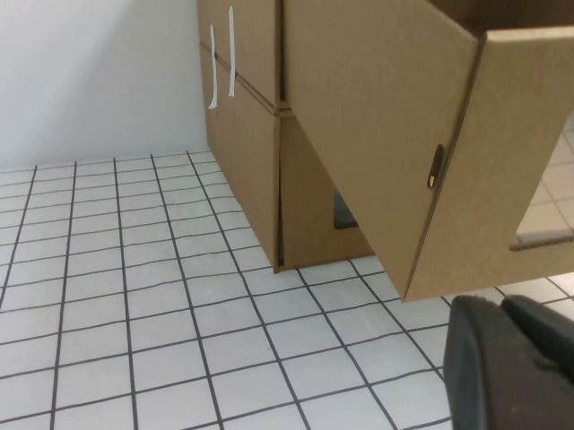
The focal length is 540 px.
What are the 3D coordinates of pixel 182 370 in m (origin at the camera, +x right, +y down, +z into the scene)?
(-0.066, 0.099, 0.363)

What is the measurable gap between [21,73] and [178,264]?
0.332 m

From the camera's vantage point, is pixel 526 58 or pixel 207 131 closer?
pixel 526 58

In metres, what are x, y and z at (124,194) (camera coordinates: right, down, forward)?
(-0.176, -0.031, 0.612)

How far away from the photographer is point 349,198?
310mm

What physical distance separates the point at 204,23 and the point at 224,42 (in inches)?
3.92

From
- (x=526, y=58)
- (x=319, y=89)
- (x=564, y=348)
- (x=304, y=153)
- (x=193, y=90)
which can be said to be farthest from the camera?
(x=193, y=90)

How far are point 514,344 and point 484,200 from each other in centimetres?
14.7

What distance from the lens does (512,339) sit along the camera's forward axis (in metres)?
0.094

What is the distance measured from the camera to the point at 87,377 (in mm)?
358

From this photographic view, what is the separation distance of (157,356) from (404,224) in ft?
0.687

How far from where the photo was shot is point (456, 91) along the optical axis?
0.642 feet

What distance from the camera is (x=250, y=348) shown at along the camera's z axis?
38.2 centimetres

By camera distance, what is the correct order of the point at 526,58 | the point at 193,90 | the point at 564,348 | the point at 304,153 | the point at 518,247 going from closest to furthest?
the point at 564,348, the point at 526,58, the point at 518,247, the point at 304,153, the point at 193,90

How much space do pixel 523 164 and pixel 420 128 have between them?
1.71 inches

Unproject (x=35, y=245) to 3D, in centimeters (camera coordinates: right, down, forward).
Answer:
(-22.9, 2.1, 51.1)

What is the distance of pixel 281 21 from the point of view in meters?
0.372

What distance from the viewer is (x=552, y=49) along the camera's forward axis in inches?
7.44

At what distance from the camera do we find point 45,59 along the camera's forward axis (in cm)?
62.9

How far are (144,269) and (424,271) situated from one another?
11.46 inches

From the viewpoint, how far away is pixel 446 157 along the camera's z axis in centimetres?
21.0

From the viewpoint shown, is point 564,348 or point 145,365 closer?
point 564,348

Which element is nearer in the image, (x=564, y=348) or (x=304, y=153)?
(x=564, y=348)
